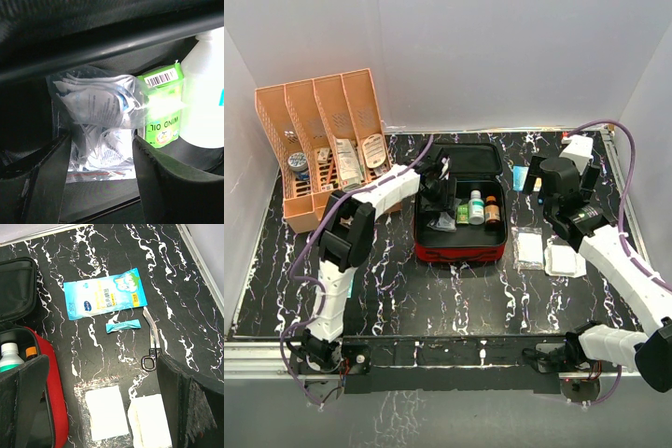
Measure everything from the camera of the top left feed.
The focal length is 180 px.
The distance from the camera to point (56, 95) comes out to 4 inches.
The z-distance from the camera to point (69, 132) is 5 inches.
Depth-wise, of the green Wind Oil box at (164, 107) and point (105, 83), the nearer is point (105, 83).
The camera sees point (90, 140) at a depth of 5 inches.
The vector from the green Wind Oil box at (164, 107) to point (90, 140) has a length of 2 inches.
Relative to the camera, the white bottle at (216, 89) sits at a depth of 5 inches.
In the real scene, point (105, 83) and point (182, 142) are separated by 5 inches, point to point.
